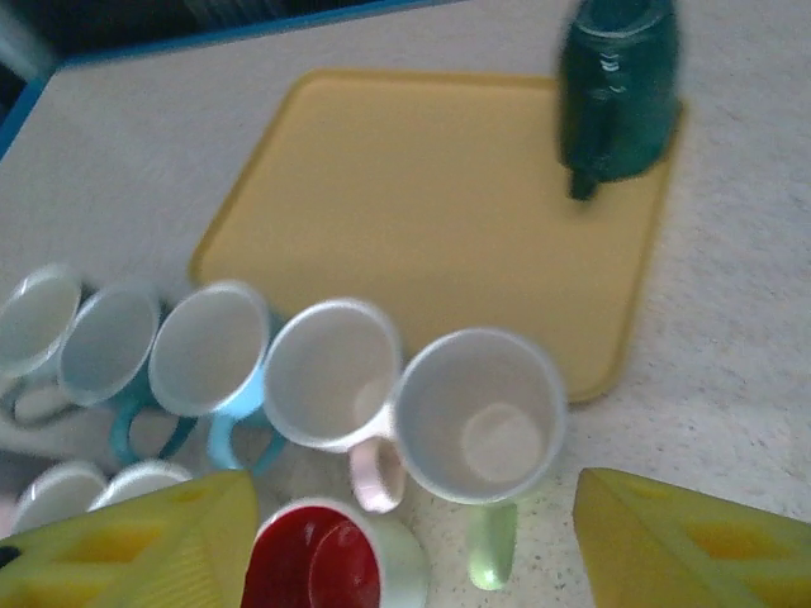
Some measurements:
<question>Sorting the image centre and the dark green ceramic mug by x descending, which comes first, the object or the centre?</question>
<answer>The object</answer>
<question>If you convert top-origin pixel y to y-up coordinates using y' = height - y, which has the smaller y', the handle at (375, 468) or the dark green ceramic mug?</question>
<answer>The handle</answer>
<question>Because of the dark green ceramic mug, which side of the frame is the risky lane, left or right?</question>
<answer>Right</answer>
